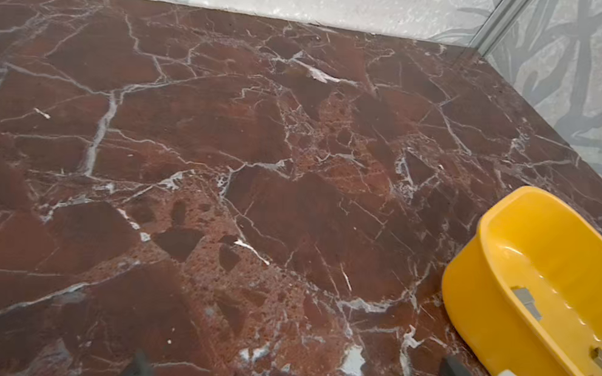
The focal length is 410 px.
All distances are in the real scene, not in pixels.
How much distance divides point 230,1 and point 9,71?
28.3cm

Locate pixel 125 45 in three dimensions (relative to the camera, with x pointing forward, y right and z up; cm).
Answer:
(35.0, -15.6, 11.9)

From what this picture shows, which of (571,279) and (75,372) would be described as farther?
(571,279)

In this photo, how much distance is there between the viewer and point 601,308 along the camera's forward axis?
372 mm

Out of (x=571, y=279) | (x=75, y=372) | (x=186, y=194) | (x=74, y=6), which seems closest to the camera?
(x=75, y=372)

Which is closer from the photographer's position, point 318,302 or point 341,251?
point 318,302

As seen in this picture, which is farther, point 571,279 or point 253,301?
point 571,279

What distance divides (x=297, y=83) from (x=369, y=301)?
0.226m

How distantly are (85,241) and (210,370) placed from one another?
0.099 metres

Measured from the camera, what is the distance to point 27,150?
0.837ft

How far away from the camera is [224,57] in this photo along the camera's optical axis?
0.401 meters

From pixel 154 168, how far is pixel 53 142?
66mm

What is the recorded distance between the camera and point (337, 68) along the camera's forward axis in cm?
48.4

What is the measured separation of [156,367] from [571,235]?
35.7 cm

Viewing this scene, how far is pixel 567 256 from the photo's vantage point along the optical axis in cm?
38.3

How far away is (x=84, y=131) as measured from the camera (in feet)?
0.921

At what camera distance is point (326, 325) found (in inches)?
10.77

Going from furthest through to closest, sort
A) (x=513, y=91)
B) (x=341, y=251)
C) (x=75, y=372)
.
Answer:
(x=513, y=91)
(x=341, y=251)
(x=75, y=372)

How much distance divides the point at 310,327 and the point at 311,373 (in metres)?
0.025

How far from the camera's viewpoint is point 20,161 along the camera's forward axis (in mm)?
249

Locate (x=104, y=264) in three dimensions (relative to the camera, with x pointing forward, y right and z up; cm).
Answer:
(23.5, -11.2, -4.0)

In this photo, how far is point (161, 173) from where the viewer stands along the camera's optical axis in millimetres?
288

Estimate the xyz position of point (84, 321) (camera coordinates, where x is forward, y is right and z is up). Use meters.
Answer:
(0.215, -0.112, -0.063)
